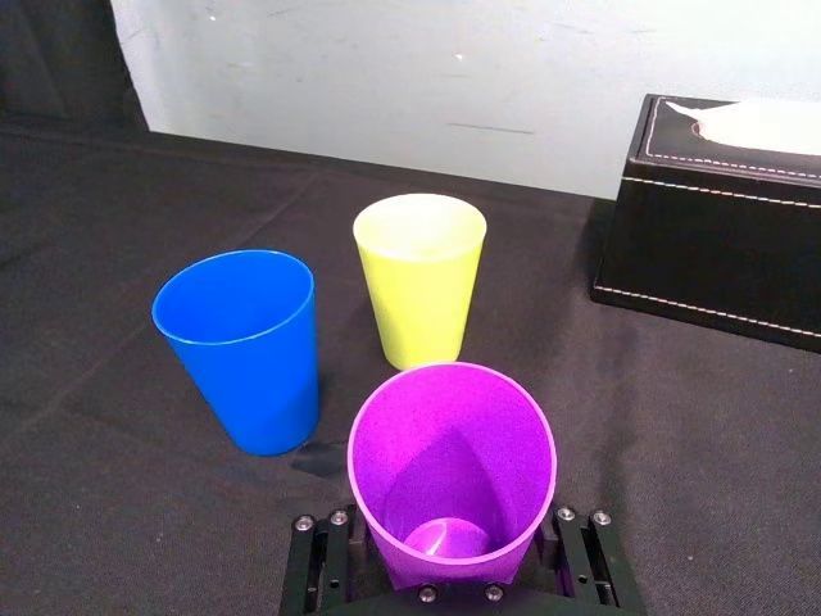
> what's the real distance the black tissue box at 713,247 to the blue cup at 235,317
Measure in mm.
Approx. 254 mm.
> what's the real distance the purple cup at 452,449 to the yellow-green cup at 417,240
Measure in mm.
Approx. 133 mm.
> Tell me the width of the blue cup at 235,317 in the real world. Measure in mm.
Approx. 56 mm.
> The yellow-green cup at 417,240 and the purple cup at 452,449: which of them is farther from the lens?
The yellow-green cup.
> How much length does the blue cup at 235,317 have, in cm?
Approx. 9.2 cm.
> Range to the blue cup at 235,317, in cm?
Approx. 24.3 cm.
